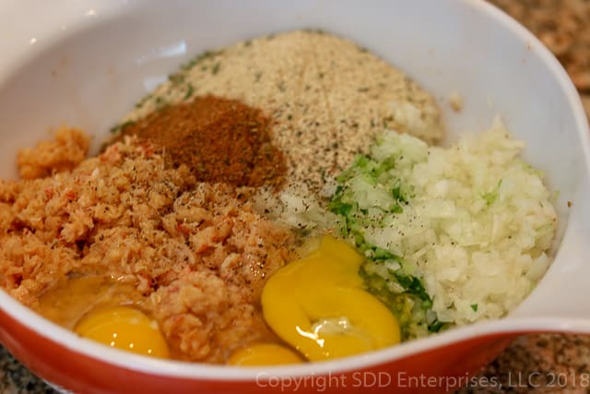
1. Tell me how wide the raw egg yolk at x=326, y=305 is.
5.2 cm
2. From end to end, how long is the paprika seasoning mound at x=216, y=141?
7.0 cm
